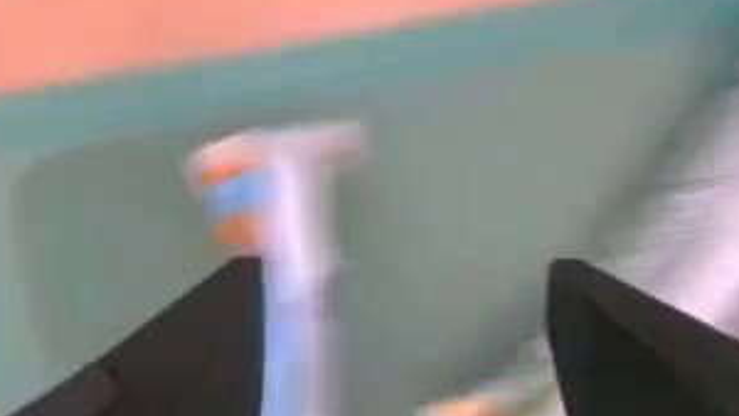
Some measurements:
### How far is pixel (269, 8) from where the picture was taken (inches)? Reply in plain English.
Around 8.3 inches.

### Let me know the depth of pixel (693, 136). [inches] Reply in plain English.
Close to 8.8 inches.

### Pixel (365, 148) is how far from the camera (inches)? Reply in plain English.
Estimated at 8.5 inches.

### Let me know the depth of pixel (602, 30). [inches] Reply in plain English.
8.6 inches from the camera.

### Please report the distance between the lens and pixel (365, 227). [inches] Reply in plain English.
I'd say 8.5 inches.

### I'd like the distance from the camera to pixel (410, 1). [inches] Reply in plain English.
8.4 inches from the camera.

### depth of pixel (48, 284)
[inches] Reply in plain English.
The depth is 8.3 inches.

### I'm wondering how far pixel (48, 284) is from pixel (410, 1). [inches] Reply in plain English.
They're about 4.9 inches apart.

